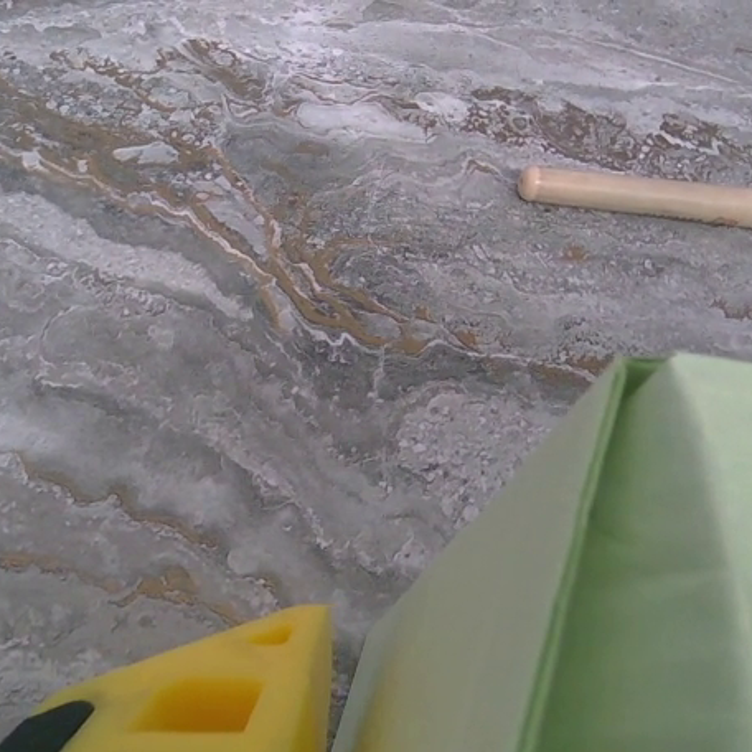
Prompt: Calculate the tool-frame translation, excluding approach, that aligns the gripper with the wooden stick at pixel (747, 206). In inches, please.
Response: right by 4.5 and up by 1.5

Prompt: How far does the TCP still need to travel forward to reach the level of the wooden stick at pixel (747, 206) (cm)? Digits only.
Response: 13.8

